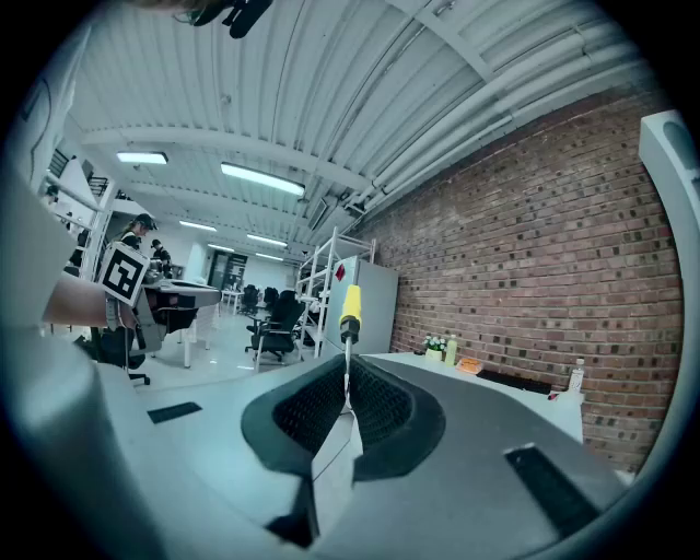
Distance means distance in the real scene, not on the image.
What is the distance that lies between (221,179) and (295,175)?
1.63 metres

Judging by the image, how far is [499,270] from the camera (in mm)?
867

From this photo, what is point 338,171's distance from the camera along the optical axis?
2.06 metres

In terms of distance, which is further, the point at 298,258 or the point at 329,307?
the point at 298,258

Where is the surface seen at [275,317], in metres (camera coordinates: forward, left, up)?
(2.253, 1.089, -0.611)

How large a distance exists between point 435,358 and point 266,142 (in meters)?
2.93

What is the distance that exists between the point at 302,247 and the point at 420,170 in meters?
4.05

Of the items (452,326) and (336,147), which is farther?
(336,147)

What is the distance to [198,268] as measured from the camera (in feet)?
13.42

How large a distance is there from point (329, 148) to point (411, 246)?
158.9 centimetres

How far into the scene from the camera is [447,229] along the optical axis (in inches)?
51.44

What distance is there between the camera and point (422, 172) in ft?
4.71

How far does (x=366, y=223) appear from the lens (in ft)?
9.10

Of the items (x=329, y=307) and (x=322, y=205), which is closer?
(x=329, y=307)

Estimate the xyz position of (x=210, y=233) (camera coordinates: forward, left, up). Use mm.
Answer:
(4251, 4417, 1348)

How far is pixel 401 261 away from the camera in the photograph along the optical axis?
179.8cm

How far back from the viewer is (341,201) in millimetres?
2691
